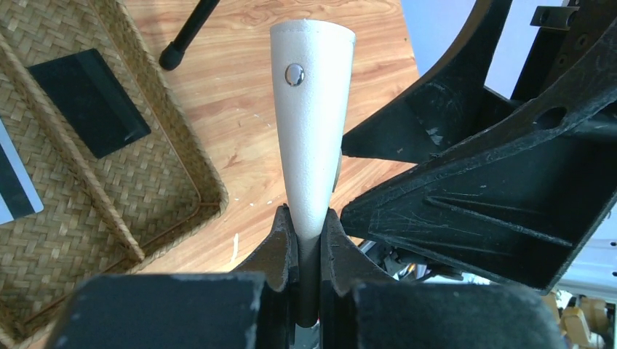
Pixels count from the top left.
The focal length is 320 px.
Looking at the spot at pixel [398, 270] and the spot at pixel [208, 189], the camera sits closer to the spot at pixel [208, 189].
When the spot at pixel [84, 262] and the spot at pixel [241, 107] are compared by camera distance, the farther is the spot at pixel [241, 107].
From the spot at pixel [128, 90] to the spot at pixel [483, 211] it is 31 centimeters.
In camera coordinates, the spot at pixel [58, 82] has a depth of 26 centimeters.
